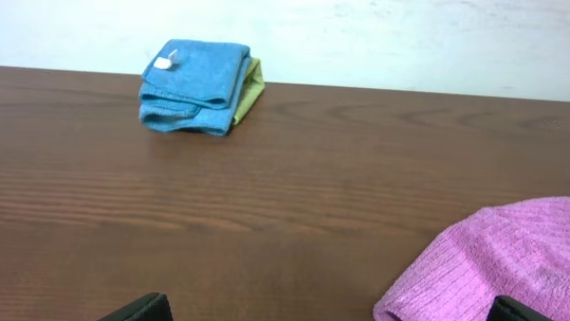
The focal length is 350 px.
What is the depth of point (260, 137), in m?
0.459
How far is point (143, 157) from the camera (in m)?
0.406
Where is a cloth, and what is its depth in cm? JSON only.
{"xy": [190, 91], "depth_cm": 43.4}
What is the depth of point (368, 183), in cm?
39.7
